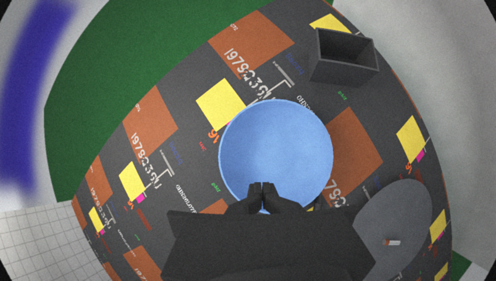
Operator: How far must I translate sideways so my jaws align with the bowl located at (276,151)?
Robot: 0.037 metres to the right
Operator: Q: in the gripper frame, how should the end effector translate to align with the plate located at (395,222)?
Robot: 0.302 metres to the right and 0.152 metres down
Operator: the battery located at (391,242) relative to the jaws, all three axes please
Robot: 0.291 metres to the right, 0.186 metres down and 0.033 metres forward
Operator: I need the approach-axis distance from the fingertips to point (313,23).
Robot: 0.221 metres
Operator: what correction lines the end effector up with point (390,266)? horizontal and vertical
Robot: 0.327 metres to the right and 0.266 metres down
